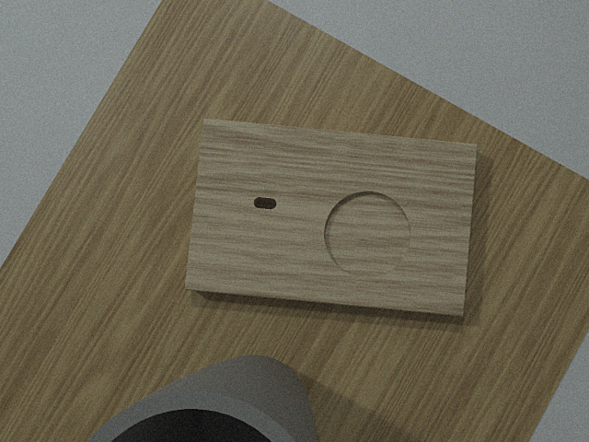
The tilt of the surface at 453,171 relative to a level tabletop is 0°.
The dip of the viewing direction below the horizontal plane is 84°.
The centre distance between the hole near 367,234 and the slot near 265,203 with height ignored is 1.9 inches.
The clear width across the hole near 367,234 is 1.5 inches.
